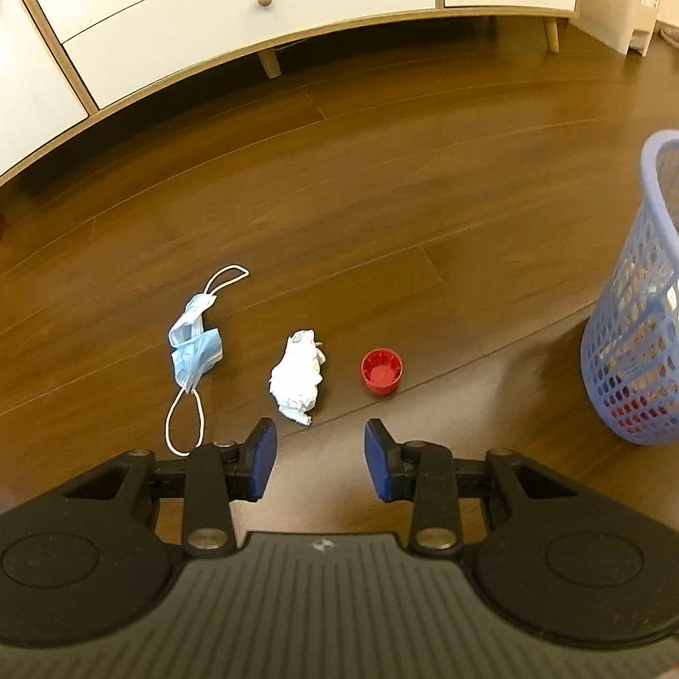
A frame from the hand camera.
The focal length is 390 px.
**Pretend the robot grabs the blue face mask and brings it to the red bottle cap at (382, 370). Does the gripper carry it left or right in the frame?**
Right

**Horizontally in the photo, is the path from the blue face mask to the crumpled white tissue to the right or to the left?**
Right

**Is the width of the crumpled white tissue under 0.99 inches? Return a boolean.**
False

